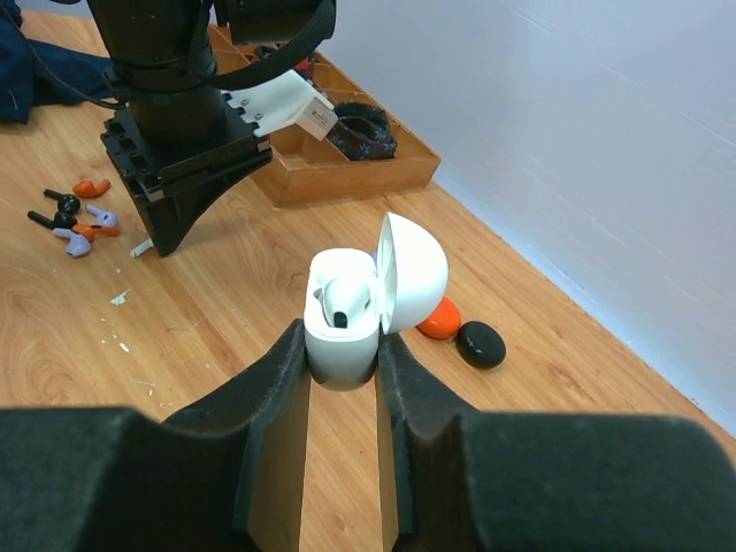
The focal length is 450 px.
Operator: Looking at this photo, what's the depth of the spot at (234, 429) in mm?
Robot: 63
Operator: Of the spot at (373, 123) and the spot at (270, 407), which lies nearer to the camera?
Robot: spot at (270, 407)
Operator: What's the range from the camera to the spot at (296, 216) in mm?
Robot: 471
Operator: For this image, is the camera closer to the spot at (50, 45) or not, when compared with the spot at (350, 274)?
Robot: no
